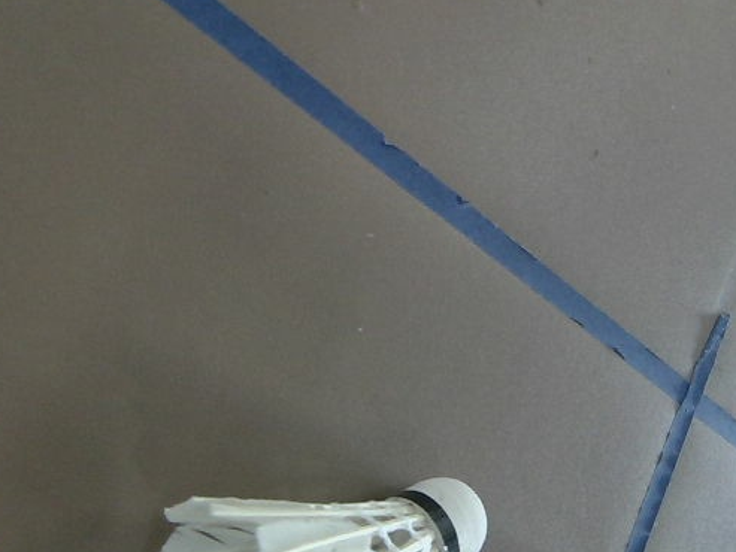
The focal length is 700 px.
Q1. Camera-to-point (212, 452) range (centimeters)? Number only.
A1. 19.4

Q2. depth from camera for point (685, 281)
(Unit: centimeters) Number only.
A2. 29.0

Q3. What depth does the camera see point (476, 281) at (centimeters)? Number only.
A3. 23.9

Q4. Compute the norm of the vector from point (212, 452) to point (430, 336). (Unit: centimeters) Number only.
A4. 7.8

